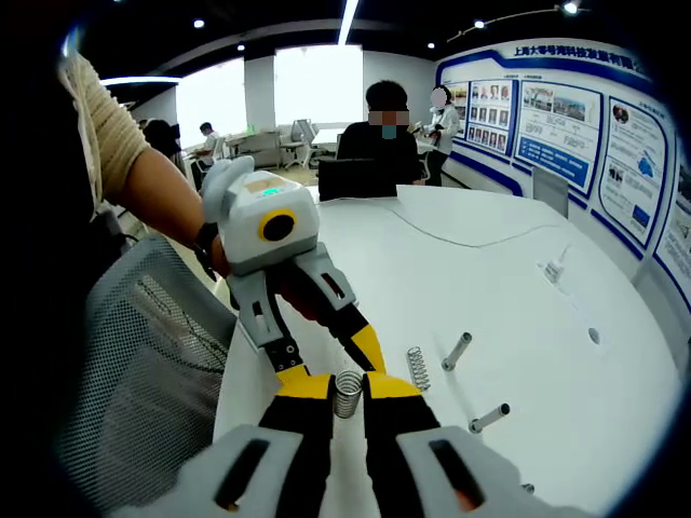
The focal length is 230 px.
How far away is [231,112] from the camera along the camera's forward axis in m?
3.355

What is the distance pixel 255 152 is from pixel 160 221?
4.760 meters

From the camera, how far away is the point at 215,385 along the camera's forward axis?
23.1 centimetres

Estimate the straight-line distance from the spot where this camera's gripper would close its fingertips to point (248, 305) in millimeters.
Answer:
91

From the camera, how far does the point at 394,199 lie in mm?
631

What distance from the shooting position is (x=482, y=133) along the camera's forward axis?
2.501 metres

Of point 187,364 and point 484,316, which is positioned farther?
point 484,316

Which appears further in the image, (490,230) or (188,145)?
(188,145)

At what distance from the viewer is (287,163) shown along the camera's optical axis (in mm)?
4223

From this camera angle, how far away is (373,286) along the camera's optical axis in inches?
13.34

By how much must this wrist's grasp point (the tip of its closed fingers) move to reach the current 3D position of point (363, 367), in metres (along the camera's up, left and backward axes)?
(-0.013, -0.006, -0.033)

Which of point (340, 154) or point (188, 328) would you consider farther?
point (340, 154)

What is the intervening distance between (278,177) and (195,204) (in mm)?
149

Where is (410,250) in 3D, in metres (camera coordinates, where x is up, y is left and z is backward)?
(0.031, -0.115, -0.417)

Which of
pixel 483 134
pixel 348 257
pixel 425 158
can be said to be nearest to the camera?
pixel 348 257

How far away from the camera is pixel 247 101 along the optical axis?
332.7 cm

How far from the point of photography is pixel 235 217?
127 millimetres

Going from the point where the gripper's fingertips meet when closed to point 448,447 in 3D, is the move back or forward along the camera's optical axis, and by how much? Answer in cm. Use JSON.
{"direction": "back", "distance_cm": 8.1}

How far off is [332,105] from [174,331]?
4.691m

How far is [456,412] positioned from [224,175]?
0.297 metres

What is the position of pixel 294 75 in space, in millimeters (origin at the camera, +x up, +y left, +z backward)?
(3714, 1070, -3133)

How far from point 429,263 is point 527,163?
2.650 metres

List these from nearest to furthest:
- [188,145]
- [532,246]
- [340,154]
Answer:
[532,246] < [340,154] < [188,145]

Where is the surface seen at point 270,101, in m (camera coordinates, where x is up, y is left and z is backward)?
(3.256, 1.558, -3.421)

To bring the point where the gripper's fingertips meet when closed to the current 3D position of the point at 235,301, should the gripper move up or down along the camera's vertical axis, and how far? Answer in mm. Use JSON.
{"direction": "up", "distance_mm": 34}

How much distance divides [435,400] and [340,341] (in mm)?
129

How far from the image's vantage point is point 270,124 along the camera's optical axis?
12.201ft
